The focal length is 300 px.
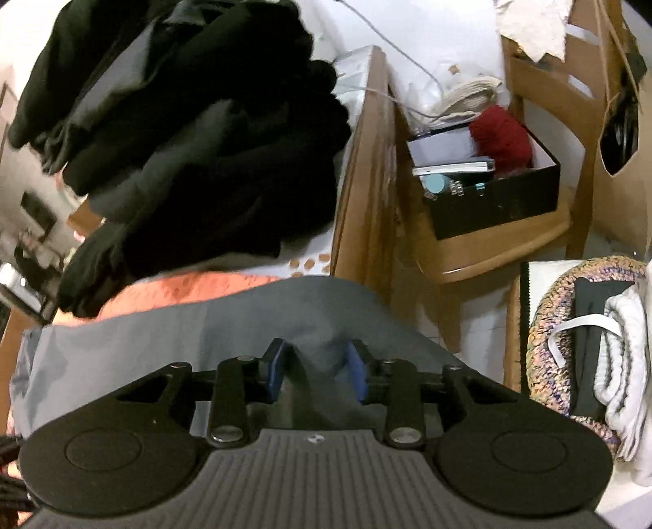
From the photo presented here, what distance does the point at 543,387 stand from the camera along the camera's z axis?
309mm

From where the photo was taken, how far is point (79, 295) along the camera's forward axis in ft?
1.042

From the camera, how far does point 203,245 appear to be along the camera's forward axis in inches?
8.12

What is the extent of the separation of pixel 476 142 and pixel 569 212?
0.255 metres

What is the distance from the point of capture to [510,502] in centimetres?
3.3

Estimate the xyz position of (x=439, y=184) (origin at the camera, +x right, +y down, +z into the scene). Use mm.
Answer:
(220, -169, 517)

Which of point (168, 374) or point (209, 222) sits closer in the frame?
point (168, 374)

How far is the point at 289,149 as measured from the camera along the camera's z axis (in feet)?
0.614

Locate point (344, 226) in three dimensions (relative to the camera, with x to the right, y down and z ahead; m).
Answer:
(0.017, -0.036, 0.216)

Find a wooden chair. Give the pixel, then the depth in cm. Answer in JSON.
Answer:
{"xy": [489, 252], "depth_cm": 53.7}

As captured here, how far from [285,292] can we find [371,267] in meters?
0.088

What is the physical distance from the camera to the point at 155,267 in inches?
8.99

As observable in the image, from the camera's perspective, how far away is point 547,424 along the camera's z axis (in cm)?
5.1

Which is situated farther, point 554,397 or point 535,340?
point 535,340

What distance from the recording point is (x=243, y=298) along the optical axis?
16.8 centimetres

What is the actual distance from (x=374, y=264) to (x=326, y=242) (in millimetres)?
45

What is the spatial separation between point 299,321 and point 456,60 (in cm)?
86.5

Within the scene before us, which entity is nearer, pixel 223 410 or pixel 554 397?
pixel 223 410
